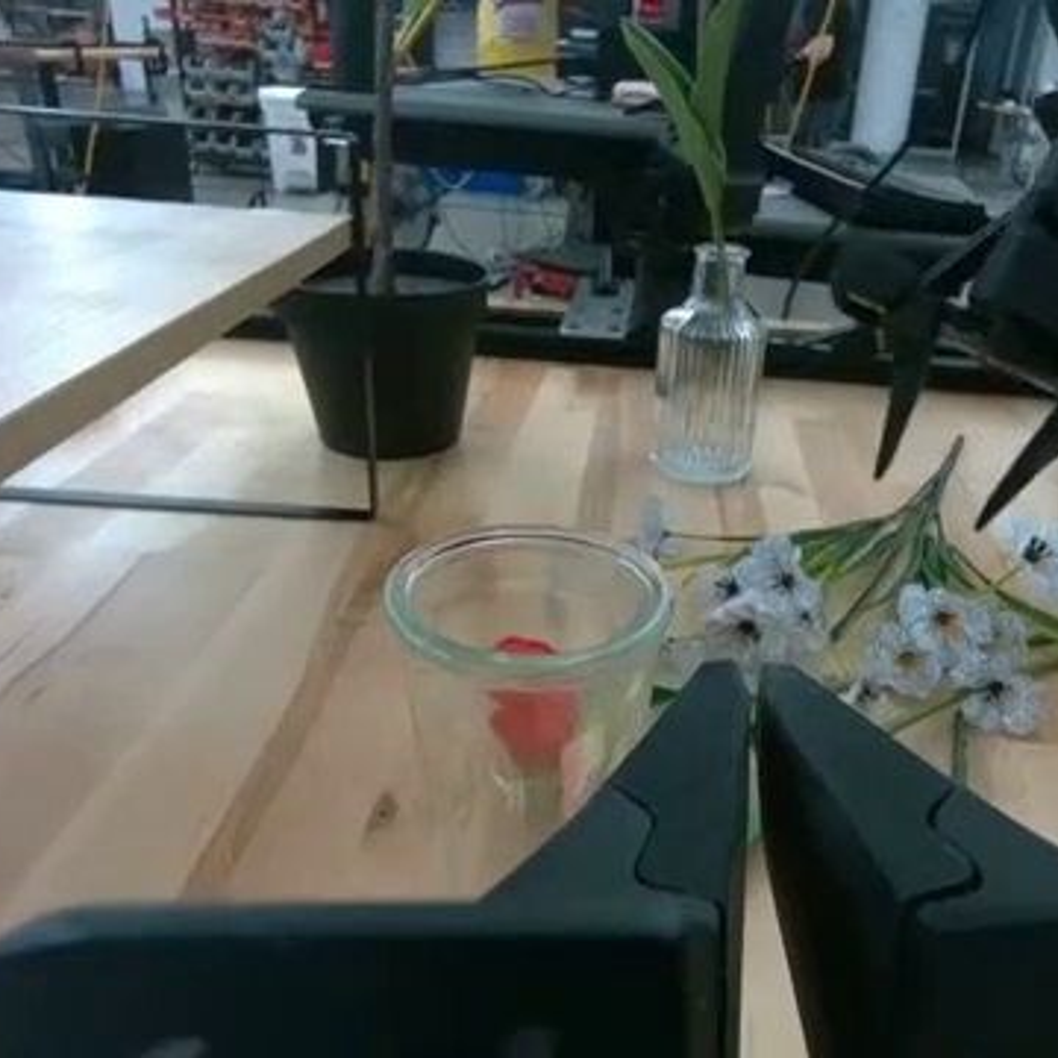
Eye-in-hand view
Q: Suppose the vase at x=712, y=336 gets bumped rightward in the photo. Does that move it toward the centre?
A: no
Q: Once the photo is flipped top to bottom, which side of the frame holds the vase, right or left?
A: right
